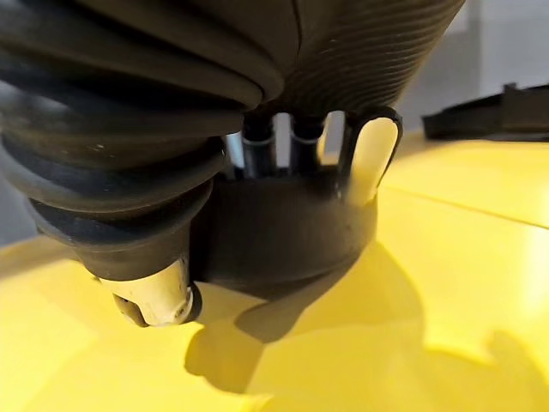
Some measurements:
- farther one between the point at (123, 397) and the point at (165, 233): The point at (123, 397)
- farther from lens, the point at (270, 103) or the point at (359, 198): The point at (359, 198)
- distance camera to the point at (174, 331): 0.122 m
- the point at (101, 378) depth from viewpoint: 0.107 m
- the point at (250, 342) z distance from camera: 0.106 m
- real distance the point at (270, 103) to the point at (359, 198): 0.054 m
